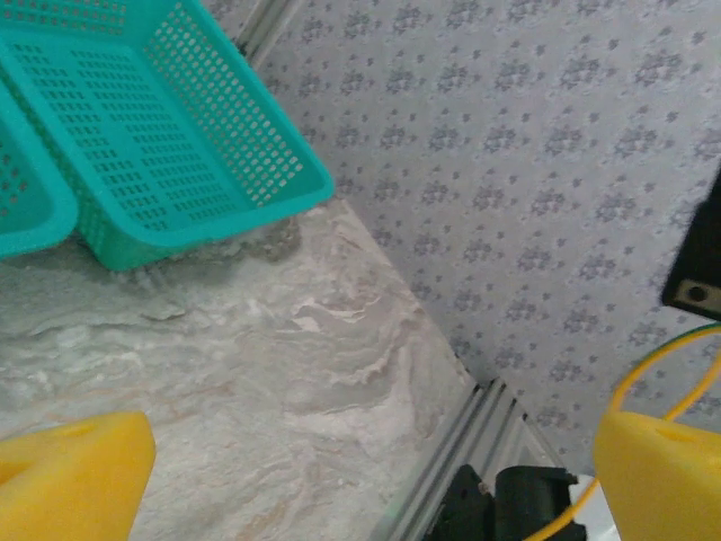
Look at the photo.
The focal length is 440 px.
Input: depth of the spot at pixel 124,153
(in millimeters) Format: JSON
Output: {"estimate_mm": 454}
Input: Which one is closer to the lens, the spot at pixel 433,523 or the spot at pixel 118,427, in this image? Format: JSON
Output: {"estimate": "spot at pixel 118,427"}
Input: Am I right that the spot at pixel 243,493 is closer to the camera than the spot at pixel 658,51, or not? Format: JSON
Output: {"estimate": true}
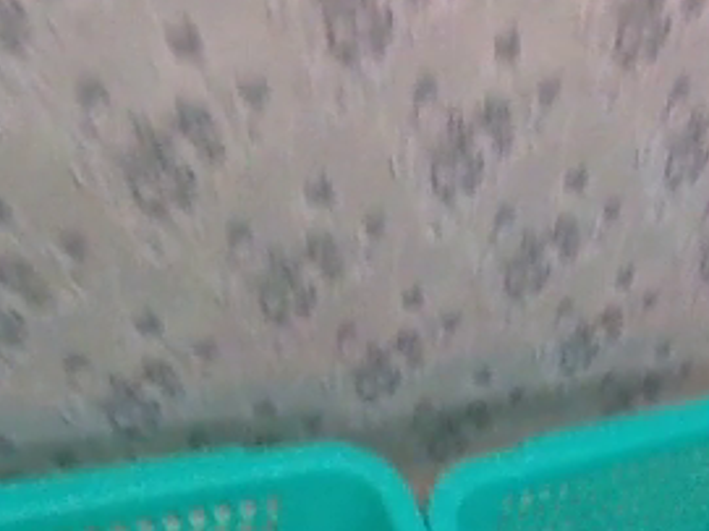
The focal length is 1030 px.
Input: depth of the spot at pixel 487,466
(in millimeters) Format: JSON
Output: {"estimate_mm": 444}
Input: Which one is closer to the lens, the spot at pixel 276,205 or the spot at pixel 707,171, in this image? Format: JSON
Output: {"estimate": "spot at pixel 276,205"}
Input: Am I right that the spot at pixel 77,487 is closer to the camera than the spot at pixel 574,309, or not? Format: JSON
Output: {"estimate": true}
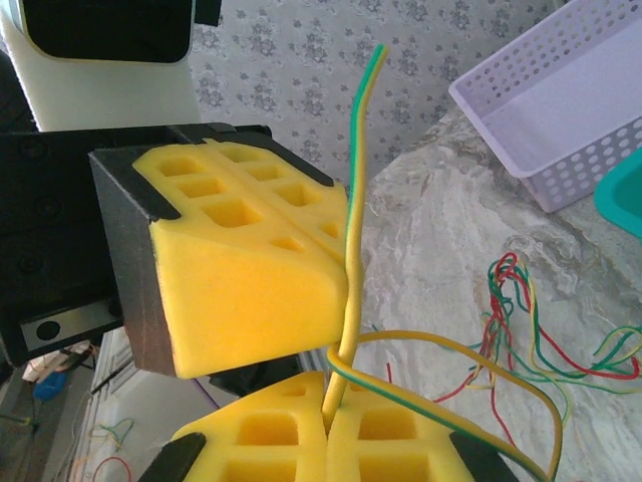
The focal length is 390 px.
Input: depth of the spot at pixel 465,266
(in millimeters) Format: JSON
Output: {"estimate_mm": 489}
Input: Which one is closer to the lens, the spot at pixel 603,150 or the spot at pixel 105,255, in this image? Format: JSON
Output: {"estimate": "spot at pixel 105,255"}
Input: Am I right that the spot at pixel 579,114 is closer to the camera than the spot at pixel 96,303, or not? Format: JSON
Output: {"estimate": false}
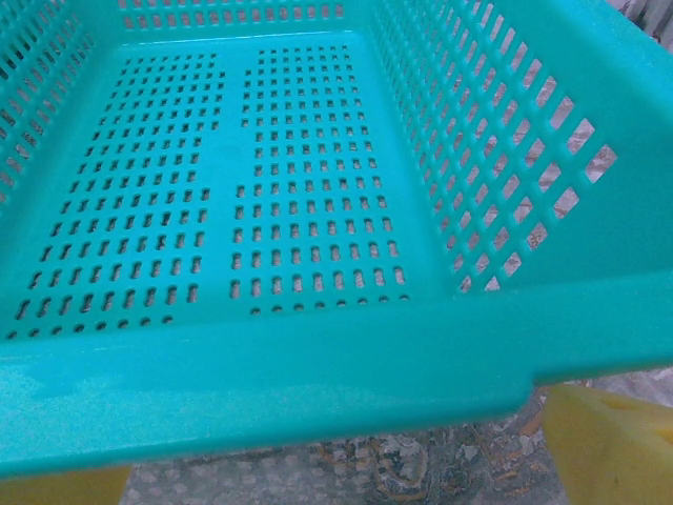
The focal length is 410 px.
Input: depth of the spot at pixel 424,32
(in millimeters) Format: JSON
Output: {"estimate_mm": 213}
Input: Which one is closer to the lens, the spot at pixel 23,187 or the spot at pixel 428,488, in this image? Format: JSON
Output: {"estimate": "spot at pixel 428,488"}
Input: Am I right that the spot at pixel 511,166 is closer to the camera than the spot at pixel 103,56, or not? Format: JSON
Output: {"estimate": true}
